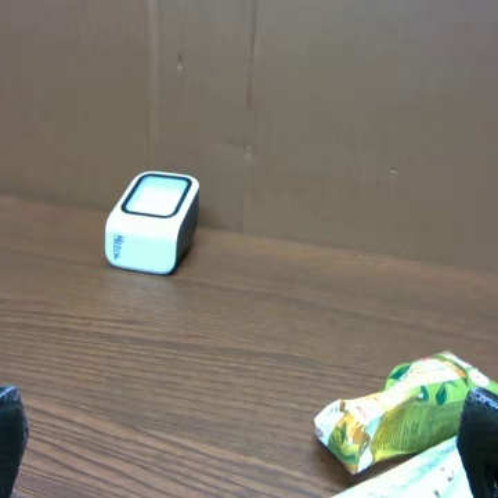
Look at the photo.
Query: I'm about to grab the scanner located at (152, 223). How wide is it? I need it in cm.
Result: 10.8
Query: Work out whether the scanner located at (152, 223) or the green packet located at (407, 410) is the more distant one.
Result: scanner
